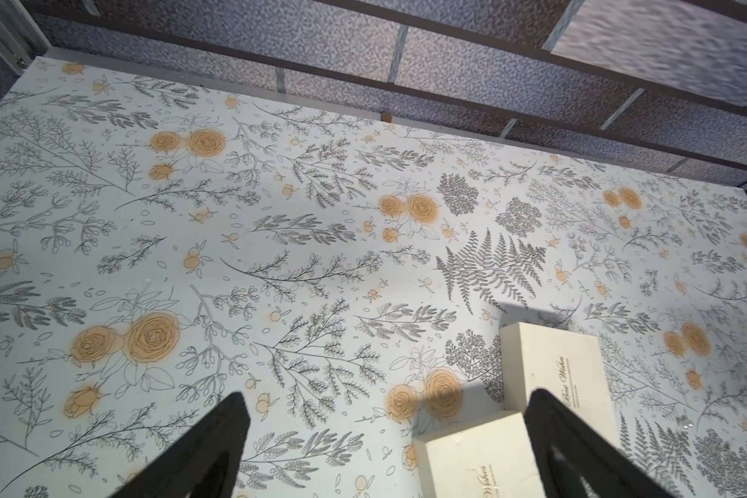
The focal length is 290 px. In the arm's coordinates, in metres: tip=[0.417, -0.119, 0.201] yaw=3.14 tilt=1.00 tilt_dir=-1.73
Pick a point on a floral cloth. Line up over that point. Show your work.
Floral cloth: at (216, 243)
Going straight down, the gripper lands at: (334, 409)
Error right in the picture ≈ -0.128 m
Error up in the picture ≈ 0.136 m
Picture right, in the arm's axes = (cos(yaw), sin(yaw)) = (cos(3.14), sin(3.14)) = (-1.000, 0.002)
Picture up, in the arm's axes = (-sin(yaw), cos(yaw)) = (-0.002, -1.000)
Move = error right × picture right + error up × picture up = -0.128 × (-1.000, 0.002) + 0.136 × (-0.002, -1.000) = (0.128, -0.136) m
New position = tip + move = (0.417, -0.119) + (0.128, -0.136) = (0.545, -0.255) m
Length of the move = √(0.128² + (-0.136)²) = 0.187 m
Lined up already (within 0.02 m)? 0.187 ≥ 0.02, so no
